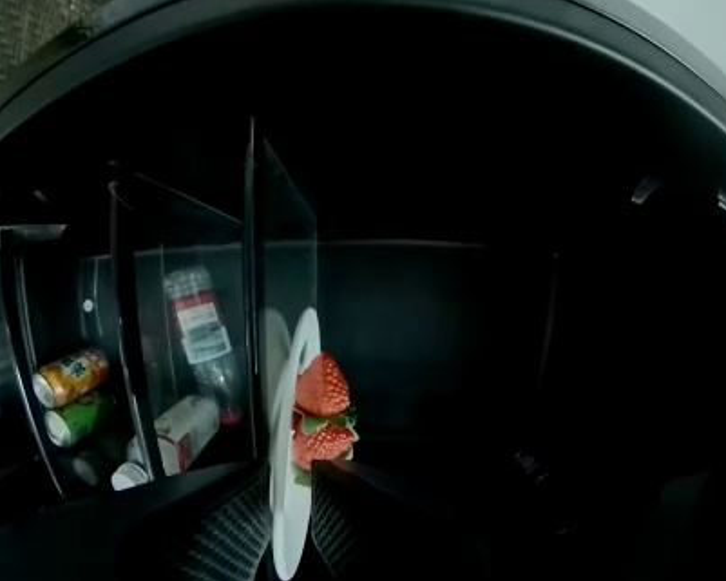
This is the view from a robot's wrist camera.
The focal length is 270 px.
[request] Locate an orange can with one point.
[reply] (71, 377)
[request] How far off is the bottle near (196, 330) from whoever took this picture in centimeters? Number only.
[reply] 30.2
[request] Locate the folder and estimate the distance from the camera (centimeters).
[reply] folder not found
[request] How far does the camera sit from the open fridge near (469, 285) in centimeters? Number only.
[reply] 36.7
[request] So how far away from us is point (391, 274) in this picture in centimeters? Number only.
[reply] 35.6
[request] Does this frame include the green can? Write 1 for yes and 0 for no.
[reply] 1
